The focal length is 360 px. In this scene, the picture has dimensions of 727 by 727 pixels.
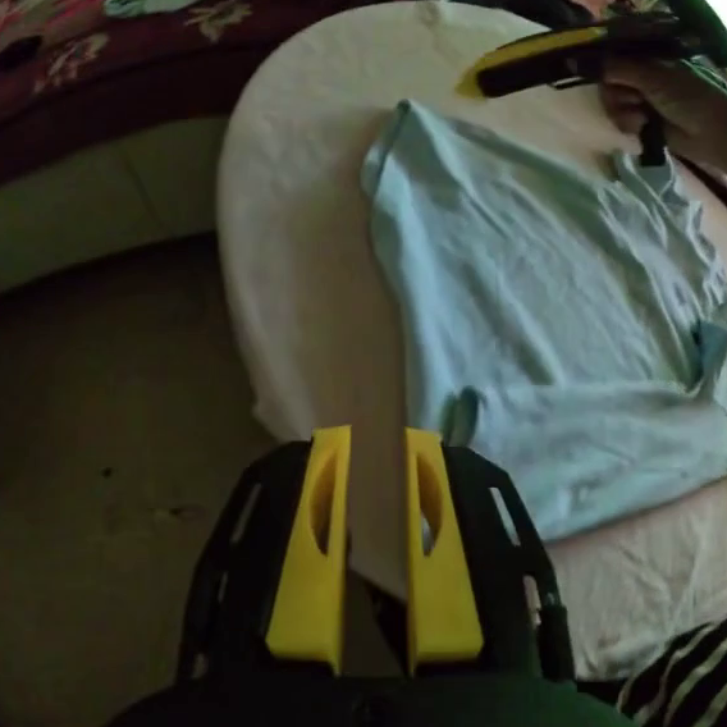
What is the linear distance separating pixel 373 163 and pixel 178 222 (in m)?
0.69

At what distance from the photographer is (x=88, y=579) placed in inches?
26.67

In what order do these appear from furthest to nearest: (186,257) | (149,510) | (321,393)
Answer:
(186,257) → (149,510) → (321,393)

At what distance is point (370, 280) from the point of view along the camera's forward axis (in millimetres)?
222

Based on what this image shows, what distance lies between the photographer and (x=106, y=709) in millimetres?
548

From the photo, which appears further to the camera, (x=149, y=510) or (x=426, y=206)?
(x=149, y=510)

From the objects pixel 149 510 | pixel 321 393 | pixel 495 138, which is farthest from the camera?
pixel 149 510

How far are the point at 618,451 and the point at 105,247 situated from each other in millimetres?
1019

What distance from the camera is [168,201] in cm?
67.0

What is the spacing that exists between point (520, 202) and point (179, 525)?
93.4 centimetres

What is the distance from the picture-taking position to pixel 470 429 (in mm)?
195

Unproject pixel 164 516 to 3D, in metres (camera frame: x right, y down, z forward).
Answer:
(-0.508, 0.362, 0.773)

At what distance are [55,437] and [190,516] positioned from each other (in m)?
0.46

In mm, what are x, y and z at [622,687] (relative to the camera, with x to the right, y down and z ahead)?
(220, 257, 167)

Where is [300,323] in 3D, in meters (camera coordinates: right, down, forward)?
(-0.036, -0.024, 0.207)

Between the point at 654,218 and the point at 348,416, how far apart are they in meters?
0.39

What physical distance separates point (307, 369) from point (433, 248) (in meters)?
0.11

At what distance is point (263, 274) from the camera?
21.2 centimetres

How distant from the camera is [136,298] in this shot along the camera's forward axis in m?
0.92

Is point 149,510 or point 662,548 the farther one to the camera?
point 149,510

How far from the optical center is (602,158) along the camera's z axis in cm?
32.8

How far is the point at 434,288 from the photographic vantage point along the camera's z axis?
0.22 m

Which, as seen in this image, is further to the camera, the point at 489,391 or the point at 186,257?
the point at 186,257
